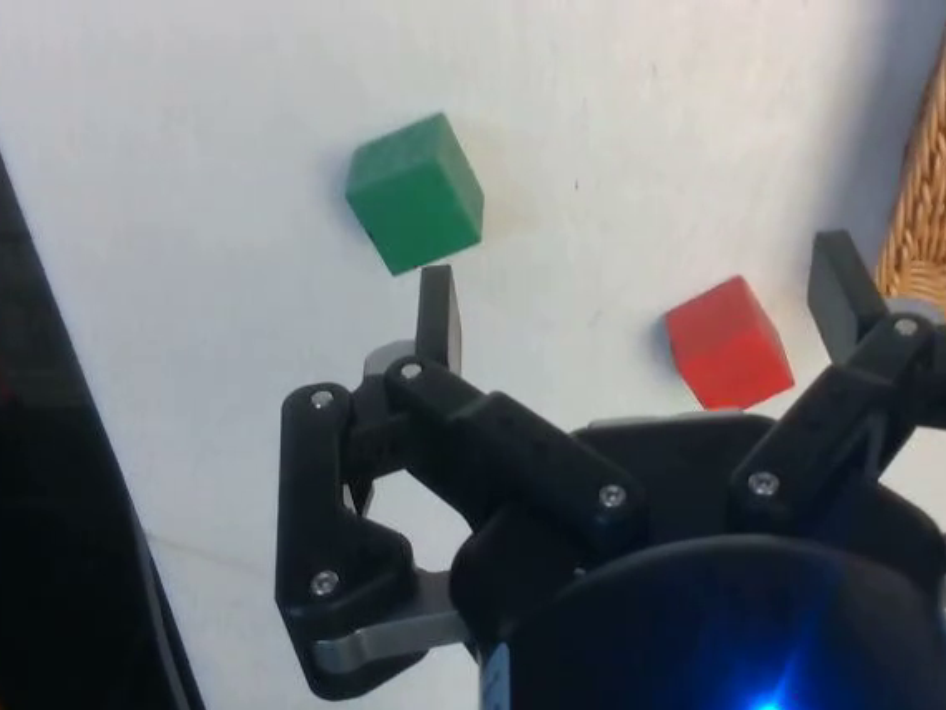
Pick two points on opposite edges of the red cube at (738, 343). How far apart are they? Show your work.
Physical size ≈ 5.8 cm
Edges: (678, 374), (773, 326)
Size in pixels = √((773 - 678)² + (374 - 326)²) = 106 px
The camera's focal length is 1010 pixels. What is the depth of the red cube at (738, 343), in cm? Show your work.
Distance = focal length × physical size / size in pixels = 1010 × 5.8 / 106 = 55.3 cm
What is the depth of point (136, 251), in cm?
55.9
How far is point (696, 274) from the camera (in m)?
0.561
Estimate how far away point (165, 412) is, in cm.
63.4
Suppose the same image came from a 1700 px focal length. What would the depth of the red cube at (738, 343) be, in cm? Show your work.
Distance = focal length × physical size / size in pixels = 1700 × 5.8 / 106 = 93.0 cm
